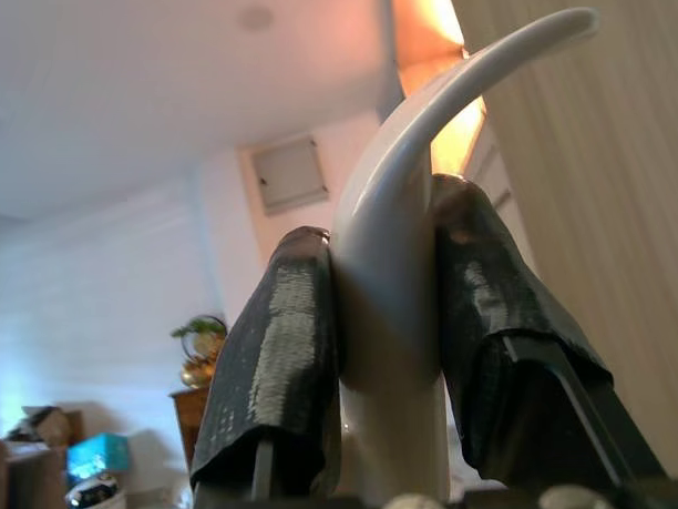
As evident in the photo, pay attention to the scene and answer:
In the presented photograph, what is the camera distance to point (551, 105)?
2.615ft

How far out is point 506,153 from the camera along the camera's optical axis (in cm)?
80.1

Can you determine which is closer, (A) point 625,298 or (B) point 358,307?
(B) point 358,307

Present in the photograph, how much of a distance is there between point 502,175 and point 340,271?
0.829m

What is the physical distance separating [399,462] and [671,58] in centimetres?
96.8

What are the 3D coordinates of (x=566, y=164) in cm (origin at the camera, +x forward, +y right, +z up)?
(78.7, 40.3, 15.9)

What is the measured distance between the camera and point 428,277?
0.246ft

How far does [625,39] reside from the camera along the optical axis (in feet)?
2.580

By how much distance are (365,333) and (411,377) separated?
0.040 feet

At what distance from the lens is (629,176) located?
0.771 m

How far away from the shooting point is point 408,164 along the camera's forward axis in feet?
0.229

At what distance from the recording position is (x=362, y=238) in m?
0.073

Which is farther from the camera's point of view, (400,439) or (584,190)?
(584,190)

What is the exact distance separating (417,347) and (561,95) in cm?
87.0

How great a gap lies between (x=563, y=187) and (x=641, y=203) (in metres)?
0.126

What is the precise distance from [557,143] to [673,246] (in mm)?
252

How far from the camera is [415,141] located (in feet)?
0.227

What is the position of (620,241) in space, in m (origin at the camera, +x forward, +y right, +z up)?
(0.746, 0.473, 0.022)

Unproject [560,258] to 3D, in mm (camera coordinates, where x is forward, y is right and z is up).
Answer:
(762, 378, -7)

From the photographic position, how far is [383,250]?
7.2cm

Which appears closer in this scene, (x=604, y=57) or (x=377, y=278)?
(x=377, y=278)
